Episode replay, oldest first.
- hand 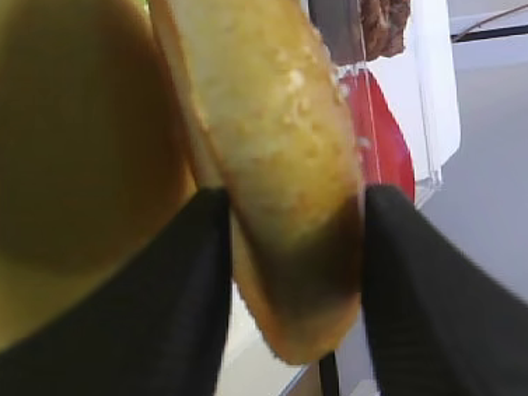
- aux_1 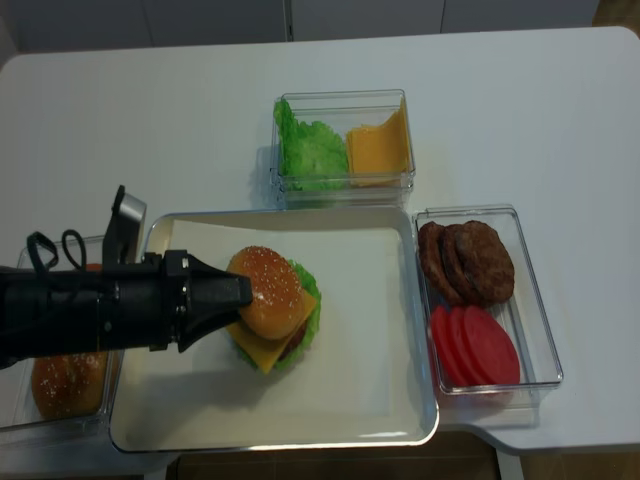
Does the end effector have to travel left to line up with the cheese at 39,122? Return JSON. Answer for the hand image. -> {"answer": true}
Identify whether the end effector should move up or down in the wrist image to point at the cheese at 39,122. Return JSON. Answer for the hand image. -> {"answer": "up"}
